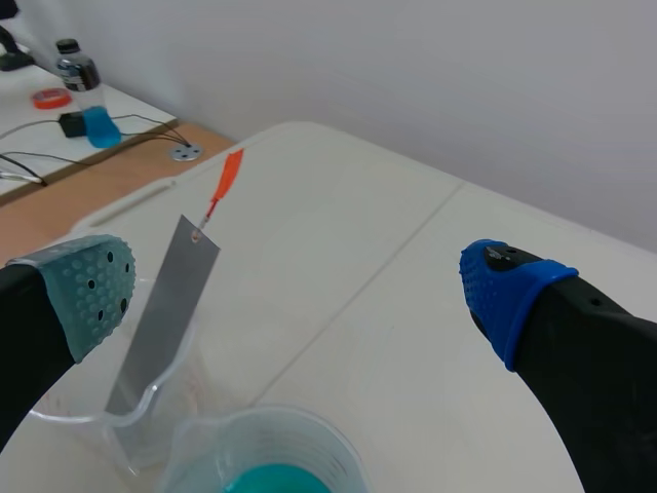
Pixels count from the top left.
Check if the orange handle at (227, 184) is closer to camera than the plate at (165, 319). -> No
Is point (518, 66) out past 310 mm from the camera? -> Yes
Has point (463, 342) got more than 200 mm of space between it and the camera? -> Yes
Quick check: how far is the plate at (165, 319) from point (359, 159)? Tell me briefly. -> roughly 347 mm
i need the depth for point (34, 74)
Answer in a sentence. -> Its depth is about 1200 mm.
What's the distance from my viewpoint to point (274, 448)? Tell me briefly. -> 215 mm or so.
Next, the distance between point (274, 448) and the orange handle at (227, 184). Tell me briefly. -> Around 326 mm, point to point.
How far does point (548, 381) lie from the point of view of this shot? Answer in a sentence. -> The depth is 82 mm.
